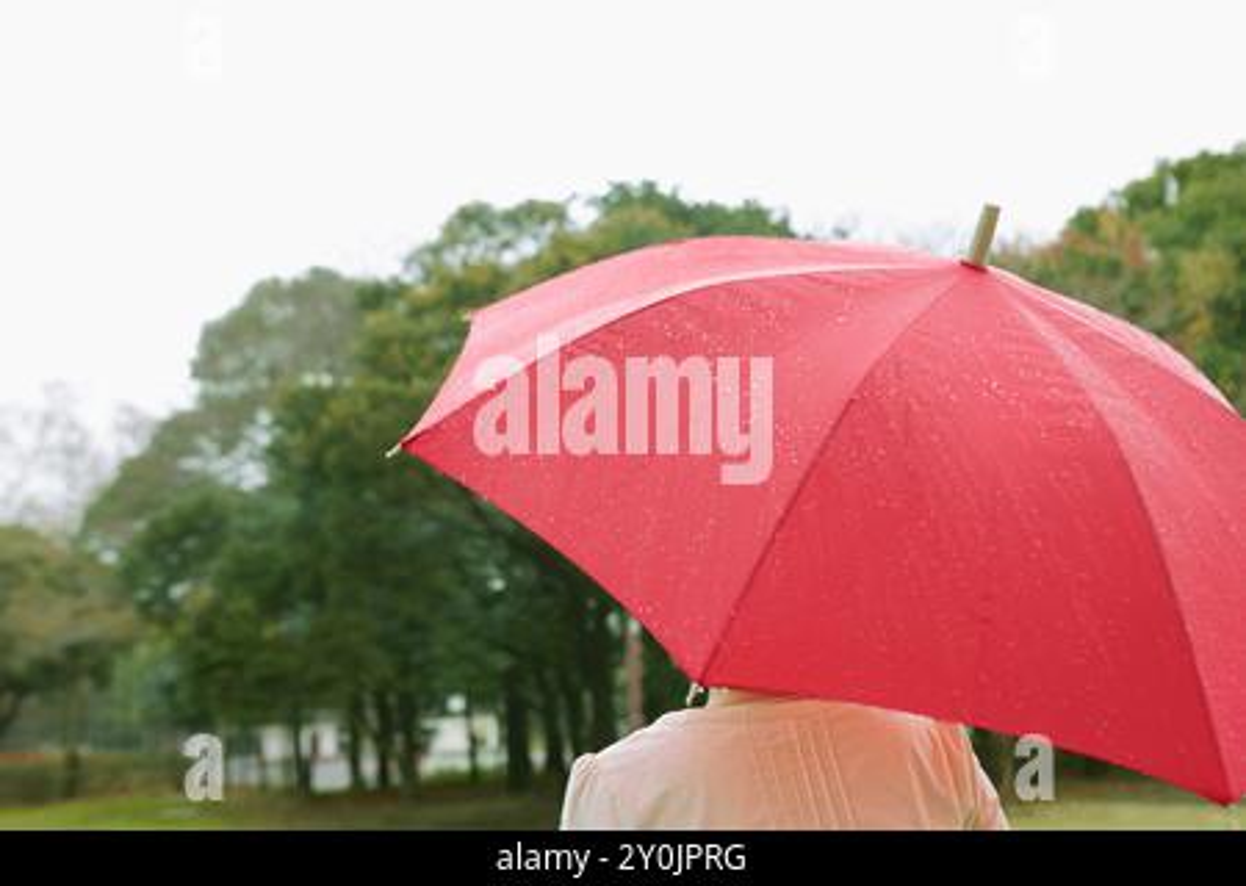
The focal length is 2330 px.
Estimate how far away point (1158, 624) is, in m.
2.096
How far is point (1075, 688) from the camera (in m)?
2.047
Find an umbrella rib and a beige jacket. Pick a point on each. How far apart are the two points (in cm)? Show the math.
Umbrella rib: pixel (1136, 494), depth ≈ 213.1 cm
Beige jacket: pixel (784, 773), depth ≈ 199.1 cm
Gap in the image plane ≈ 40.7 cm
Depth gap = 213.1 - 199.1 = 14.0 cm
Straight-line distance = √(gap in the image plane² + depth gap²) = √(40.7² + 14.0²) = 43.0 cm
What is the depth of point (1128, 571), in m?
2.104
